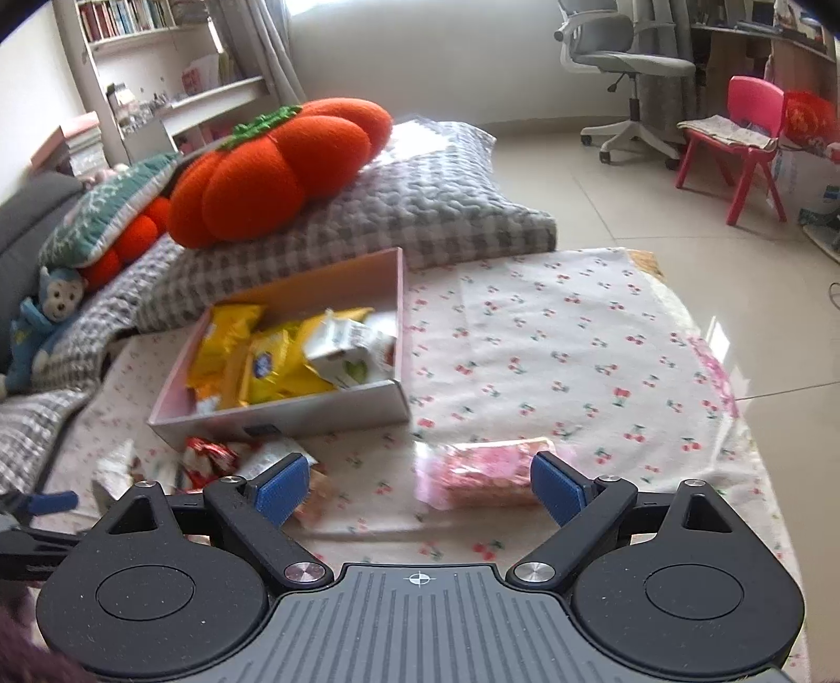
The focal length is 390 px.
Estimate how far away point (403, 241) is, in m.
0.443
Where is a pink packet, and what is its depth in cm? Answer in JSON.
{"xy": [483, 473], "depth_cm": 22.8}
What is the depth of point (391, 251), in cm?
40.7
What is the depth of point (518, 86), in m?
1.699
